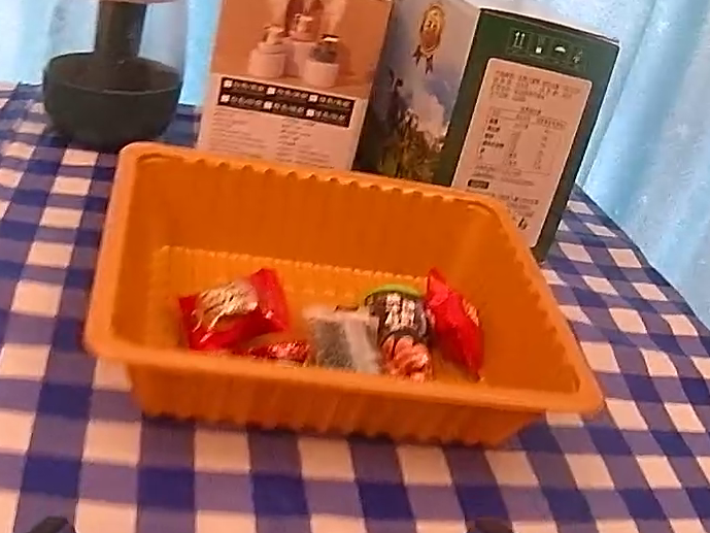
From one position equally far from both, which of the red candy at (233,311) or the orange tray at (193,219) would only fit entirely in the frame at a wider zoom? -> the orange tray
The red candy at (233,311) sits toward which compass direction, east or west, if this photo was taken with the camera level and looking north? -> west
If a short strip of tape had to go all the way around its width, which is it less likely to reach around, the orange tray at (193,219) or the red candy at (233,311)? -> the orange tray
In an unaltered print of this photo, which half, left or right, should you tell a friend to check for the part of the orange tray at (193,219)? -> left
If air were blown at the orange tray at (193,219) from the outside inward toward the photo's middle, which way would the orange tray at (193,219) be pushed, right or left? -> right
